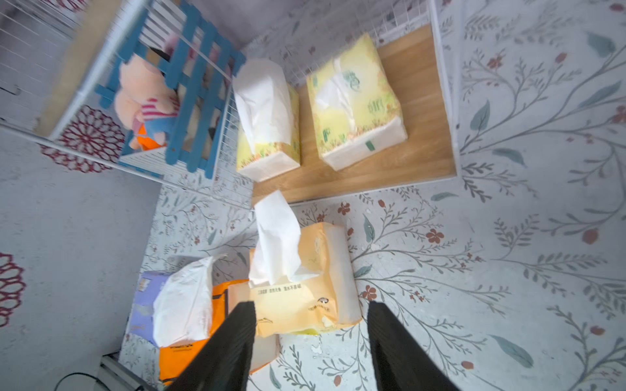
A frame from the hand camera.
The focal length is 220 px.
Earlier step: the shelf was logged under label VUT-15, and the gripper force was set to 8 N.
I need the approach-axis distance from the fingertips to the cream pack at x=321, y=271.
Estimated 9.7 cm.

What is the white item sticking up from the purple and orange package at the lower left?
It is a tissue protruding from its package.

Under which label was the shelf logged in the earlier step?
VUT-15

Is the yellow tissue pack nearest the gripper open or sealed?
Open, with a tissue protruding

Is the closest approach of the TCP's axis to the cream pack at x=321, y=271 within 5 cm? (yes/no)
No

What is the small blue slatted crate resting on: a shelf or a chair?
Shelf

